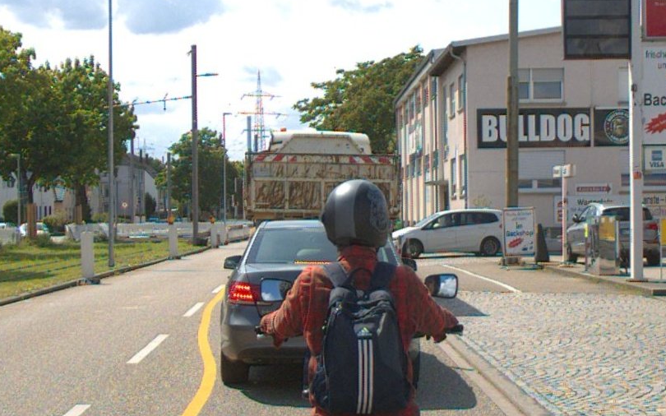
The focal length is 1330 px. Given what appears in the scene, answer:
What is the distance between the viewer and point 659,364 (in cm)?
1302

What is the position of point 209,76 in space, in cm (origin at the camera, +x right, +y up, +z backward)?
(-650, 657, -6986)

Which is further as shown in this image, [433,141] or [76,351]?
[433,141]

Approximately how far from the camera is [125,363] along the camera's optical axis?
13.7 metres

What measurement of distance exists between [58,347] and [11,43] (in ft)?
156

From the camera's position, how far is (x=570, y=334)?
1647 centimetres

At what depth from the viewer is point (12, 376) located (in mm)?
13071

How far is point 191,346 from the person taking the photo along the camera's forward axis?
15.5 m

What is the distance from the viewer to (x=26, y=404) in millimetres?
11167

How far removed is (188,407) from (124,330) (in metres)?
7.22

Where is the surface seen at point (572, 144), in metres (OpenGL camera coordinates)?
(9.00, 2.27, -49.72)

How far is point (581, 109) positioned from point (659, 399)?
1571 inches

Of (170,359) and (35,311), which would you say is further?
(35,311)

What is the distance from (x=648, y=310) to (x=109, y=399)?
34.5 feet

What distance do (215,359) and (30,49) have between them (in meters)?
47.9

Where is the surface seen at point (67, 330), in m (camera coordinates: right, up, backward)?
(-3.57, -1.58, -17.91)

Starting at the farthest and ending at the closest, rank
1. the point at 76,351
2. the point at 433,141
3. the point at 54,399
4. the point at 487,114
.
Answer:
the point at 433,141 > the point at 487,114 > the point at 76,351 > the point at 54,399

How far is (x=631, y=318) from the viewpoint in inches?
712

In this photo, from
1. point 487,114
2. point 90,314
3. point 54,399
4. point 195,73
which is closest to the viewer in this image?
point 54,399

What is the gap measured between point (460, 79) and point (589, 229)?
19097 mm

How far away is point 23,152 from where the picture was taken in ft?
245

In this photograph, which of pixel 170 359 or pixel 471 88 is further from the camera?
pixel 471 88

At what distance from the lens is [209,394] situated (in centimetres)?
1162
